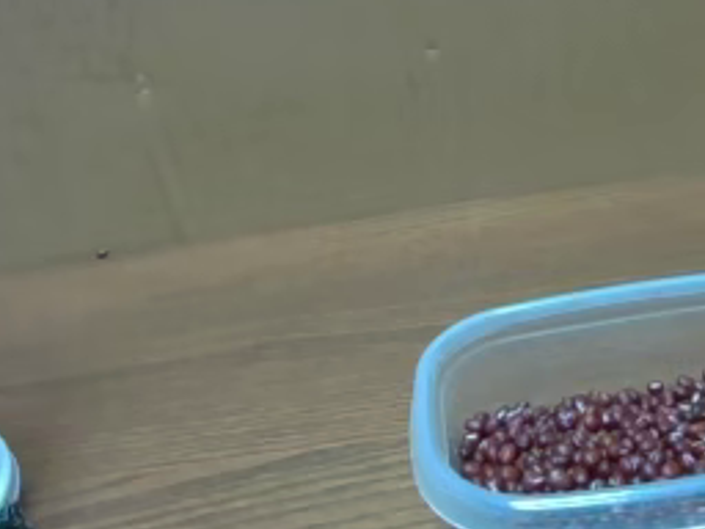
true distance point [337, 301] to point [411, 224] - 4.1 inches
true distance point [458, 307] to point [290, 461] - 5.5 inches
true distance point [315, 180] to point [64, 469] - 10.4 inches
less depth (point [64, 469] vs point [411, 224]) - Point [64, 469]
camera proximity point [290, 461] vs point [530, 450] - Point [530, 450]
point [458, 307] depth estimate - 19.8 inches
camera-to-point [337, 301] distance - 21.2 inches
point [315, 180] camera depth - 24.8 inches
